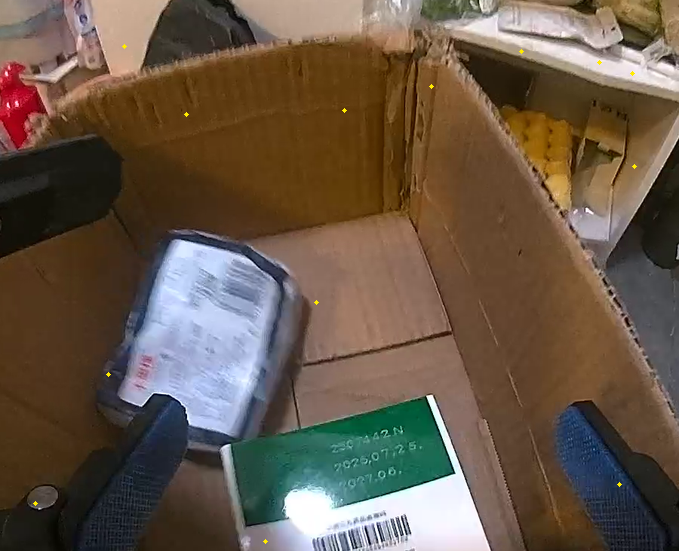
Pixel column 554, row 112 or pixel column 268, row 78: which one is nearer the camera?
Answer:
pixel column 268, row 78
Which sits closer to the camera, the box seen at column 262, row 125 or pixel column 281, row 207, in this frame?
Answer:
box seen at column 262, row 125
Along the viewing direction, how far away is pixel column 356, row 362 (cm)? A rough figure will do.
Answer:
28
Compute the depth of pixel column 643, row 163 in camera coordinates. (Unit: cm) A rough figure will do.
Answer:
68
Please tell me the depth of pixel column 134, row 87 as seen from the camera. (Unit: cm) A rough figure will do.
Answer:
22
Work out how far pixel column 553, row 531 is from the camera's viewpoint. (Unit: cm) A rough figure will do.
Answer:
18
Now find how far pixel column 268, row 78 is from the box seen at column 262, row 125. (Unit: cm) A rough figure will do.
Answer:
3
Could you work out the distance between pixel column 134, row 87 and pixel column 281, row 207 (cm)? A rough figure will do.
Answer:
13
